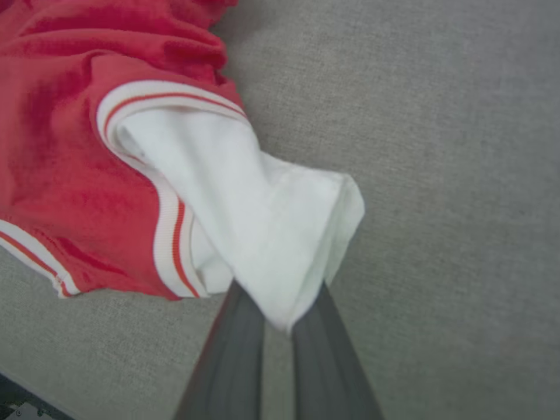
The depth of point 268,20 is 7.3 in.
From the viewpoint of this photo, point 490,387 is 5.0 in away.
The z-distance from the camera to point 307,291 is 2.8 in.
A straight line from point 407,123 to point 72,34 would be 6.7 in long.
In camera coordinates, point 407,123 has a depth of 6.2 in.
